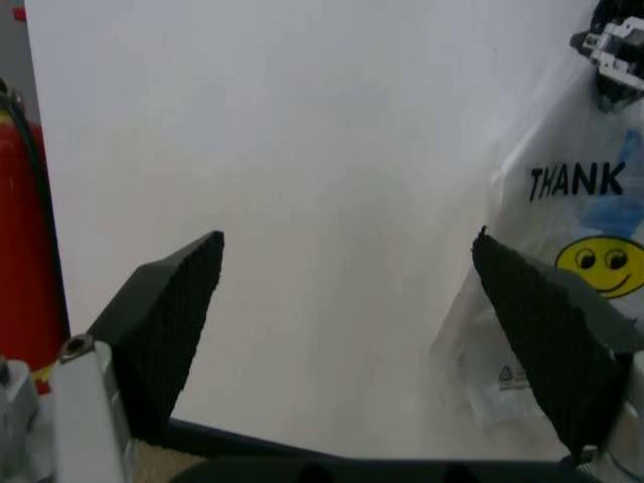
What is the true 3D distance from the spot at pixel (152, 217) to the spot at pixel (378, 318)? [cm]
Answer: Somewhere around 37.1 centimetres.
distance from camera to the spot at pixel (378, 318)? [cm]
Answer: It's roughly 49.4 centimetres from the lens.
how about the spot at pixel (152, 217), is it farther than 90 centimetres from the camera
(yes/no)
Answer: No.
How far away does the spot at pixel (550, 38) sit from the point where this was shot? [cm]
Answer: I'd estimate 39.1 centimetres.
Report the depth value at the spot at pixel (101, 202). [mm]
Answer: Depth: 520 millimetres.
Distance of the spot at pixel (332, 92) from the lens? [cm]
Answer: 43.8 centimetres.
